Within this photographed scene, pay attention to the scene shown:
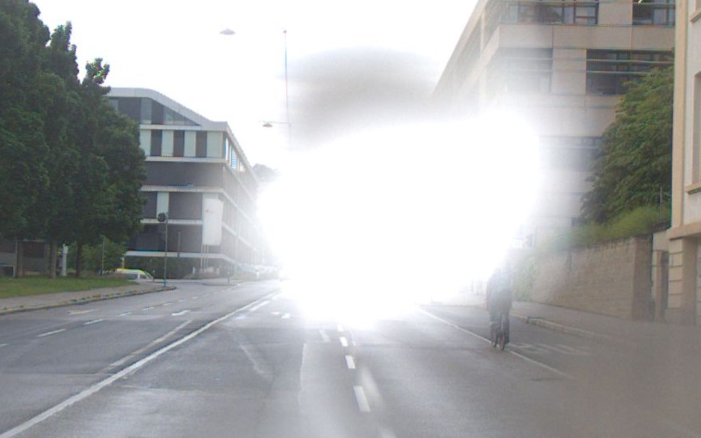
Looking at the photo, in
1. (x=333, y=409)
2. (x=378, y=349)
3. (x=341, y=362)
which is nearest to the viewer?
(x=333, y=409)

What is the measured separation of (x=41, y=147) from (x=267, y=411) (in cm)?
5451

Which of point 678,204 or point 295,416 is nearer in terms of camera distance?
point 295,416

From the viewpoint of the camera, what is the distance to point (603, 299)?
49685mm

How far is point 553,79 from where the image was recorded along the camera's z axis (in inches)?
3012

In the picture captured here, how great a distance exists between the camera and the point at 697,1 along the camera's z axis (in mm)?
40942

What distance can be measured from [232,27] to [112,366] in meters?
23.2

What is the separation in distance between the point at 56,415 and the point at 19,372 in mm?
5214

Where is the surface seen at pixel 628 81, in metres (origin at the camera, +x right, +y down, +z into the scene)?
(12.49, -5.91, 64.02)

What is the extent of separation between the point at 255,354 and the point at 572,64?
183ft

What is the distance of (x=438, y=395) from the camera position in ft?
55.6

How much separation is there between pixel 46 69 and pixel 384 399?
64189mm

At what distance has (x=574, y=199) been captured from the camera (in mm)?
76114

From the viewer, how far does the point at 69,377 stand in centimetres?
1813

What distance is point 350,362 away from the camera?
70.9ft

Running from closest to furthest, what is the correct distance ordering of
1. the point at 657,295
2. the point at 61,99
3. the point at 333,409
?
the point at 333,409
the point at 657,295
the point at 61,99

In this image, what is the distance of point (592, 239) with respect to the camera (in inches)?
2143

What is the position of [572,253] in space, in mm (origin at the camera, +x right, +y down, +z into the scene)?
(8804, 1324, 56161)

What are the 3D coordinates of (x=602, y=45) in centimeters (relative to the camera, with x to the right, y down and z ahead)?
(1356, -894, 7663)

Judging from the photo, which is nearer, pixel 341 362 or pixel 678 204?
pixel 341 362

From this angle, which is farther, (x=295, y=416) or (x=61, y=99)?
(x=61, y=99)

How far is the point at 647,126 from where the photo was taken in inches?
2083

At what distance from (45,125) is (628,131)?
1378 inches
